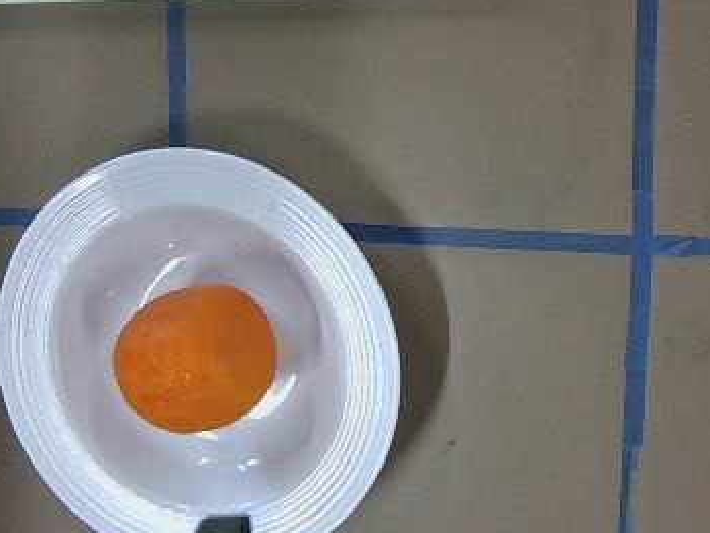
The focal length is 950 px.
Operator: To slide the white round plate at [158, 221] away from the centre of the photo, which side of it should I push, right or left?
Robot: right
Operator: If this photo were rotated 90 degrees clockwise, would the white round plate at [158, 221] end up nearer the bottom or top?
Robot: top
